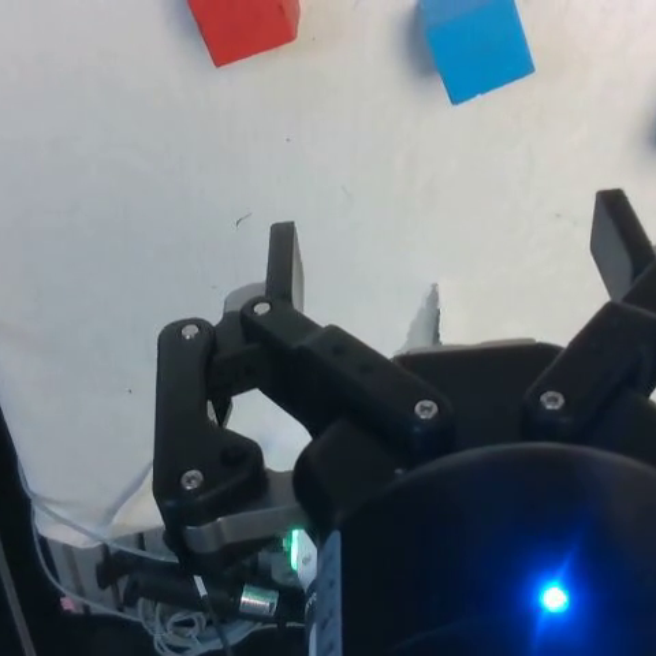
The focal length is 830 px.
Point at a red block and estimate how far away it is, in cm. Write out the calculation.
Pixel: (238, 28)
Edge pixels: (202, 33), (295, 33)
Size in the image = 295 - 202 = 93 px
Physical size ~ 5.2 cm
Depth = focal length * physical size / size in the image = 830 * 5.2 / 93 = 46.4 cm
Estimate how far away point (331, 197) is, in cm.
59.2
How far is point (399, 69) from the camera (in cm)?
52.7
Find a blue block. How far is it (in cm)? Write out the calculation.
Pixel: (477, 41)
Edge pixels: (432, 54), (521, 27)
Size in the image = sqrt((521 - 432)**2 + (54 - 27)**2) = 93 px
Physical size ~ 4.9 cm
Depth = focal length * physical size / size in the image = 830 * 4.9 / 93 = 43.7 cm
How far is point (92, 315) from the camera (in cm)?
67.8
